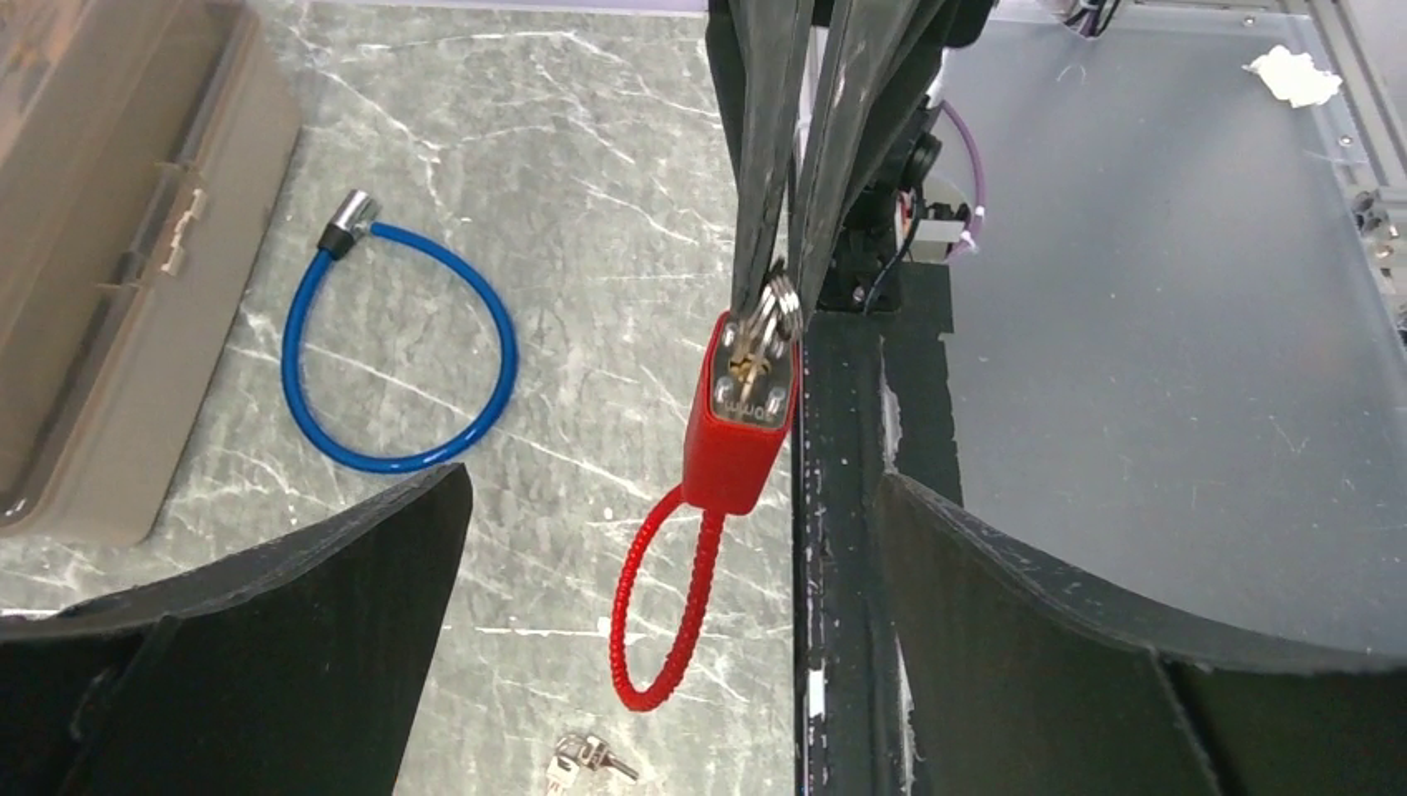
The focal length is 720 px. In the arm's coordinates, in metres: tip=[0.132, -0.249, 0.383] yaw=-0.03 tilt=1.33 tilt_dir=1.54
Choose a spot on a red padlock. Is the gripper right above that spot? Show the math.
Red padlock: at (740, 418)
Spot straight below the gripper: (691, 660)
Offset right in the image ≈ 0.014 m
Offset up in the image ≈ 0.009 m
Image right, in the arm's axes = (cos(yaw), sin(yaw)) = (cos(-0.03), sin(-0.03)) = (1.000, -0.030)
Image up, in the arm's axes = (-sin(yaw), cos(yaw)) = (0.030, 1.000)
Move = offset right × image right + offset up × image up = 0.014 × (1.000, -0.030) + 0.009 × (0.030, 1.000) = (0.014, 0.009) m
Goal = tip + move = (0.132, -0.249) + (0.014, 0.009) = (0.146, -0.240) m
Distance to move = √(0.014² + 0.009²) = 0.017 m
Lined up (within 0.02 m)? 0.017 < 0.02, so yes
